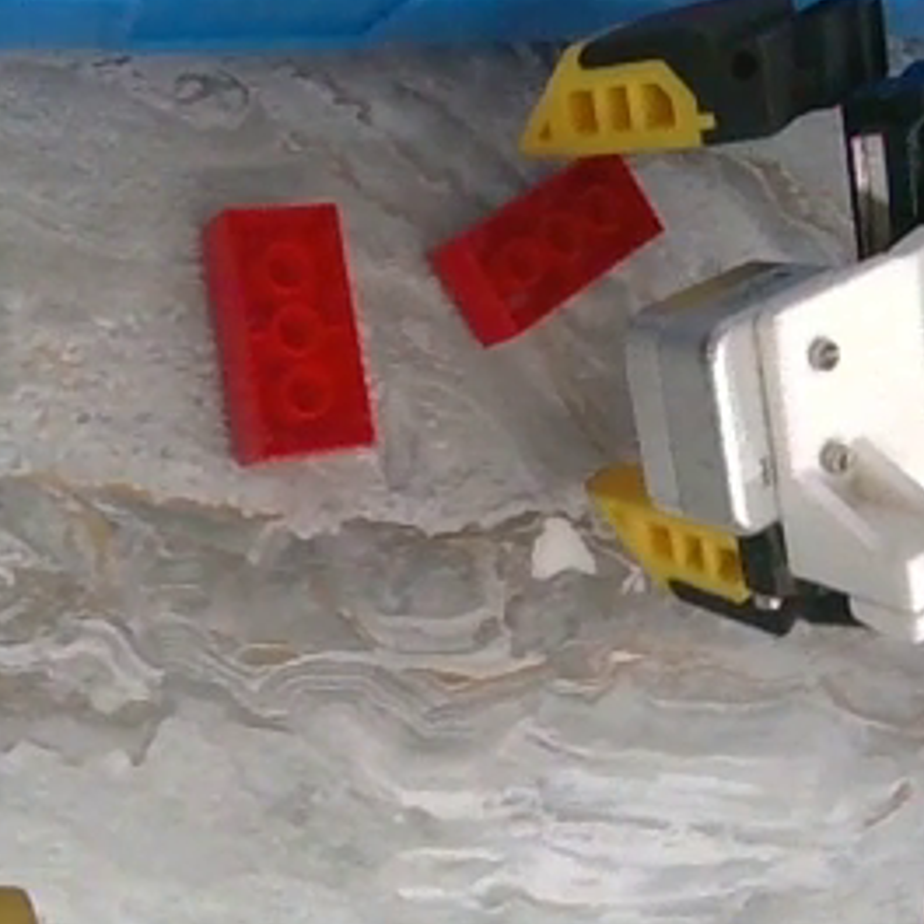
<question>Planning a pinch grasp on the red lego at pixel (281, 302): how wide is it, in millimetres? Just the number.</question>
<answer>36</answer>
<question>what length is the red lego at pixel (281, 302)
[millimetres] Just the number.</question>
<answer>64</answer>
